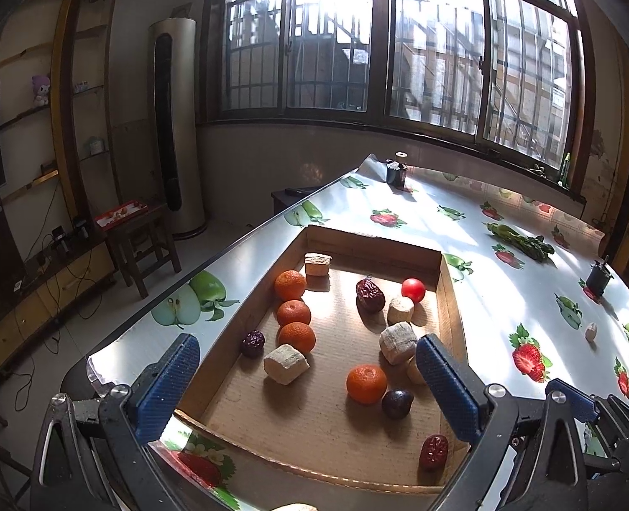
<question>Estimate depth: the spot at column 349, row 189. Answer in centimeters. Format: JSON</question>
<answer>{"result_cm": 61.4}</answer>
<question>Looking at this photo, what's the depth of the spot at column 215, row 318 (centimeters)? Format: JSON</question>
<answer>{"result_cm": 25.5}</answer>
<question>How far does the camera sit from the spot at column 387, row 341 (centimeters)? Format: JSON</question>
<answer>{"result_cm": 21.4}</answer>
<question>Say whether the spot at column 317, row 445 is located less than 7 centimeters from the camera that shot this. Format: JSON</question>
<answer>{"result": false}</answer>
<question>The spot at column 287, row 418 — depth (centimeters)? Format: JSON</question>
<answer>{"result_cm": 17.2}</answer>
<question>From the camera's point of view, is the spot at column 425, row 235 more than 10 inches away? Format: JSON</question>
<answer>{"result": true}</answer>
